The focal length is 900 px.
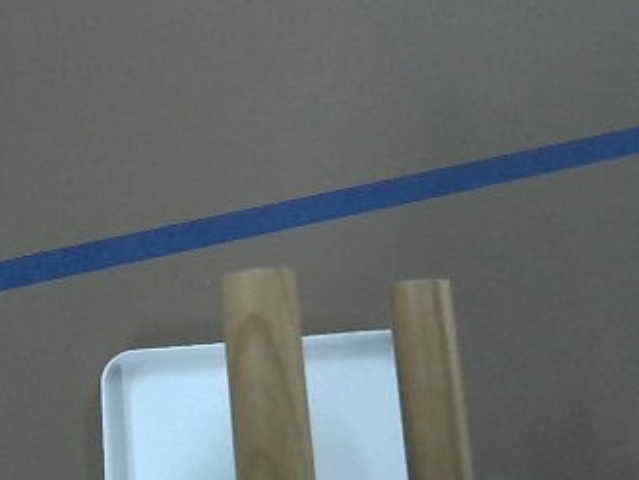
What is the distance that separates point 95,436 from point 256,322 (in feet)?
0.414

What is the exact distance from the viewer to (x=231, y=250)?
306 mm

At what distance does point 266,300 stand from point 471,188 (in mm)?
159

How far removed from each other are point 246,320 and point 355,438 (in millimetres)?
125

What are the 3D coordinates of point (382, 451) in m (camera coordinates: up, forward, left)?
(-0.069, 0.296, -0.021)

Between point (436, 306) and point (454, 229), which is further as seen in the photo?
point (454, 229)

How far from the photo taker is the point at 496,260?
32.1 centimetres

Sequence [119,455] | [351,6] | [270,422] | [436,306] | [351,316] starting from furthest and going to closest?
[351,6] → [351,316] → [119,455] → [436,306] → [270,422]

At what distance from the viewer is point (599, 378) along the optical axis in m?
0.318

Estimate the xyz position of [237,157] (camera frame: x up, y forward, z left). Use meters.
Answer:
(0.029, 0.313, 0.029)

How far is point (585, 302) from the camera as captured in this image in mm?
323

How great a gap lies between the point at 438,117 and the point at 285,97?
0.185 ft

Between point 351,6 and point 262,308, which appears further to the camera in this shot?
point 351,6

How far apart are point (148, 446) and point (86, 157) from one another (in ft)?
0.324

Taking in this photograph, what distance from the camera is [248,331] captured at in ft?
0.599

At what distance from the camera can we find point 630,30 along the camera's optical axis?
0.352 meters

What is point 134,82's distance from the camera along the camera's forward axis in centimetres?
31.3

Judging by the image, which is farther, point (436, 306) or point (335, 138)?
point (335, 138)

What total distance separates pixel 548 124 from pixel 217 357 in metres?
0.150

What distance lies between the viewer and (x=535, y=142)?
0.334m

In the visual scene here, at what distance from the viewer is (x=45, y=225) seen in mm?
297

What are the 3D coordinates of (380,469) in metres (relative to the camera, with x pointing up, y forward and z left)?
(-0.075, 0.295, -0.020)

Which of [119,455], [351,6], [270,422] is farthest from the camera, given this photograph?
[351,6]
